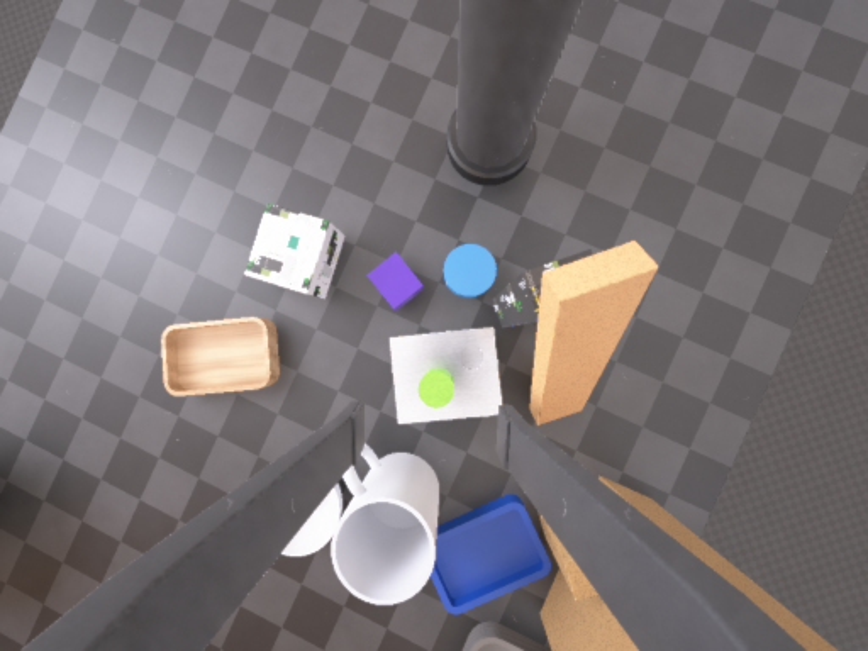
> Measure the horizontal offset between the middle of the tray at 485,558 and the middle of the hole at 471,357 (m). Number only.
0.197
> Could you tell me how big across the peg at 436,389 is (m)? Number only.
0.027
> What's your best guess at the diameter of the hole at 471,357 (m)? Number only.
0.020
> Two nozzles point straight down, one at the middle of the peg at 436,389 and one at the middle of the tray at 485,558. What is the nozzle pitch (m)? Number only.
0.180
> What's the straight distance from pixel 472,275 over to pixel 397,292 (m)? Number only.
0.076
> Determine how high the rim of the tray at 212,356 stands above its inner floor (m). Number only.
0.014
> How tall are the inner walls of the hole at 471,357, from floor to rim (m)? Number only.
0.003
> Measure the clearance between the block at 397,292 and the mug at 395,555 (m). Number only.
0.130
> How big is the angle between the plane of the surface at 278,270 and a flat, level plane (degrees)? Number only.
0
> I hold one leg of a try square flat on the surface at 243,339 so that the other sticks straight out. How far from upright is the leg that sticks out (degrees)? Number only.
0
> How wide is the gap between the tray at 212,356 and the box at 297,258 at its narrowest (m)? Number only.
0.039
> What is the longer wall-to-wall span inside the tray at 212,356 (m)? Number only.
0.105
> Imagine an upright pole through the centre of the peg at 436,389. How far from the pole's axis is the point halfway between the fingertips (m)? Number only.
0.003
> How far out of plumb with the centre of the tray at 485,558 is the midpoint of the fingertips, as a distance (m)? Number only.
0.181
